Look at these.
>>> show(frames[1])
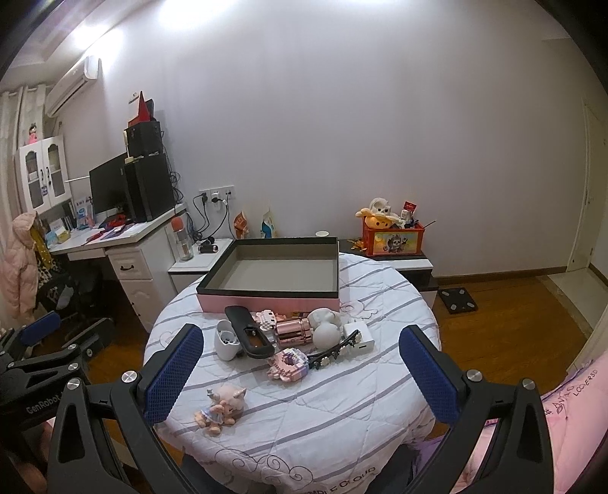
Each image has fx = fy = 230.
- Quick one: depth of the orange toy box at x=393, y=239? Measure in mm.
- 1195mm
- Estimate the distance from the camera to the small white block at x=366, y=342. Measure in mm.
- 342mm
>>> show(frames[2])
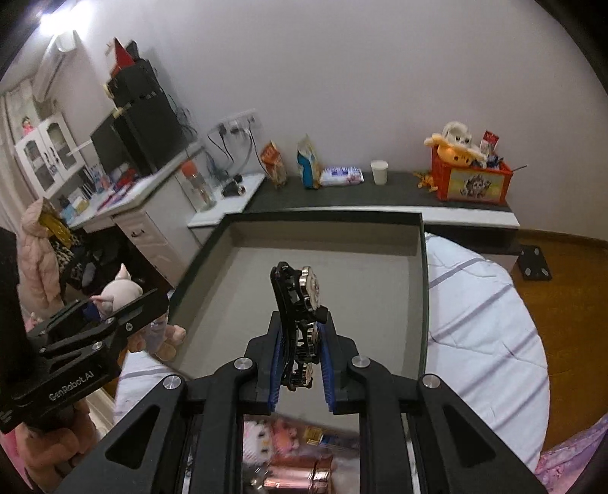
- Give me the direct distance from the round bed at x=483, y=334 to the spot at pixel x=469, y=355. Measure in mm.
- 29mm
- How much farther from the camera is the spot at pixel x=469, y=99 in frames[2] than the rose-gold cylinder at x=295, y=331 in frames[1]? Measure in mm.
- 247mm
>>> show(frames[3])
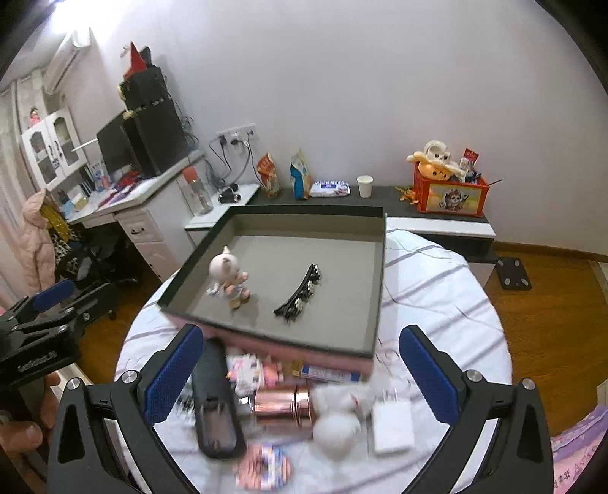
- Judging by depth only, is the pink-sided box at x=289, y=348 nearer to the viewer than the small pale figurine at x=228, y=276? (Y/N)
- Y
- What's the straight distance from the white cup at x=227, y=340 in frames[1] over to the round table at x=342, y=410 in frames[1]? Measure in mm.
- 215mm
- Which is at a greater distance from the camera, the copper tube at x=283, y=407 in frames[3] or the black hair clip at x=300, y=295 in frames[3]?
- the black hair clip
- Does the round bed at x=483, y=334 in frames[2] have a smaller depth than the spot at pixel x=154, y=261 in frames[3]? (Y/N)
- Y
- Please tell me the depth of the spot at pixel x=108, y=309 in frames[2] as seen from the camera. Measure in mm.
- 110mm
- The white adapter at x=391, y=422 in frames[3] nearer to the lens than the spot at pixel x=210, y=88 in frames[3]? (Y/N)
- Y
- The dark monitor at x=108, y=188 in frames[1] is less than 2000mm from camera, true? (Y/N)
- Y
